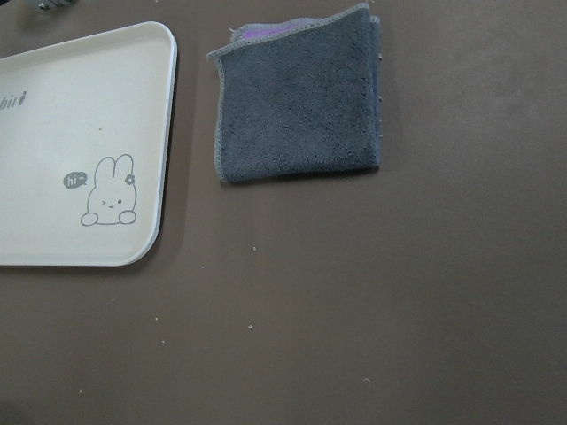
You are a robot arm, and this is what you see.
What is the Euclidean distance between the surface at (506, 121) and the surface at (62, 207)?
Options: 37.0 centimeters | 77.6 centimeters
37.0 centimeters
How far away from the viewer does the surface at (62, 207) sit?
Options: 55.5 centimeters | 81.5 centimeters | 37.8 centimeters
37.8 centimeters
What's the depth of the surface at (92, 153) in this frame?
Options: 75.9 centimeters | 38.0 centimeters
38.0 centimeters
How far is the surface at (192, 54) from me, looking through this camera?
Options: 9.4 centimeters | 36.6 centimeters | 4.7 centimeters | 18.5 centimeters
36.6 centimeters
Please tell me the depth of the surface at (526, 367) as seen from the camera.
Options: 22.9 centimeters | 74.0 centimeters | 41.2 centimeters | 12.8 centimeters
22.9 centimeters
